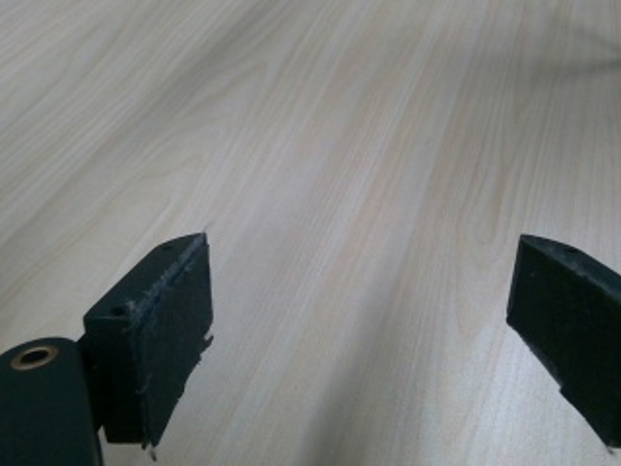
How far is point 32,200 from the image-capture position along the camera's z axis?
226 mm

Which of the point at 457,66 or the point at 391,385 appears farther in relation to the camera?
the point at 457,66

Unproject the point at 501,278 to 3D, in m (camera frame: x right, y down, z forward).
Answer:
(0.090, 0.022, 0.195)

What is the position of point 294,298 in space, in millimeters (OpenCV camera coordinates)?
(-7, 30, 192)

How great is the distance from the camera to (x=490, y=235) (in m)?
0.209

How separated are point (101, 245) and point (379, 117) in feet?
0.561

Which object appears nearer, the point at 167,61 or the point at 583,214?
the point at 583,214

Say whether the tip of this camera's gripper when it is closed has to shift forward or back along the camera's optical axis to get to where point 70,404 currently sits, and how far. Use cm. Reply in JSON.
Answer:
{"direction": "back", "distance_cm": 5.7}

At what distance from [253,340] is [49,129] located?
7.35 inches

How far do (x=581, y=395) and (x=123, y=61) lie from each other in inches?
12.53

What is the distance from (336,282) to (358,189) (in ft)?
0.188

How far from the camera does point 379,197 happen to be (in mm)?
223

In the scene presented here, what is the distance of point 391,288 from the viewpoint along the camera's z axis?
0.193 m

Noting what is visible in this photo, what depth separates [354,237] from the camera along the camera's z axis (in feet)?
0.686

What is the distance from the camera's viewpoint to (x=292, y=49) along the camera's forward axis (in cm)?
29.8

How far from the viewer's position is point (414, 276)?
19.7 cm

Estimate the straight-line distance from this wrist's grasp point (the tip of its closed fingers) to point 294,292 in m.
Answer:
0.085

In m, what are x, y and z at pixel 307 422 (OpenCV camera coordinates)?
(-0.001, 0.073, 0.162)

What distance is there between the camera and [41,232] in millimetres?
214

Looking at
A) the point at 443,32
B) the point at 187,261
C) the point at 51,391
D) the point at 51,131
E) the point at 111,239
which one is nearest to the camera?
the point at 51,391

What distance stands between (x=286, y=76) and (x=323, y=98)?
33mm

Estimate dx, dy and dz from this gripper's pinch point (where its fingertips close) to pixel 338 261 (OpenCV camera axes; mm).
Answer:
(0, 6, 89)

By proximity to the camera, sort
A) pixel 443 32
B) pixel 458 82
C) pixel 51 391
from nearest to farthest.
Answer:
pixel 51 391, pixel 458 82, pixel 443 32

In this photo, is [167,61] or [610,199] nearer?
[610,199]

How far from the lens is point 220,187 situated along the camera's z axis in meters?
0.229

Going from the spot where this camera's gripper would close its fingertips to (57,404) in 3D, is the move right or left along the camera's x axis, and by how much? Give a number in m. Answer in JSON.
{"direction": "left", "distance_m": 0.047}

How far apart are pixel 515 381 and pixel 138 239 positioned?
18.3cm
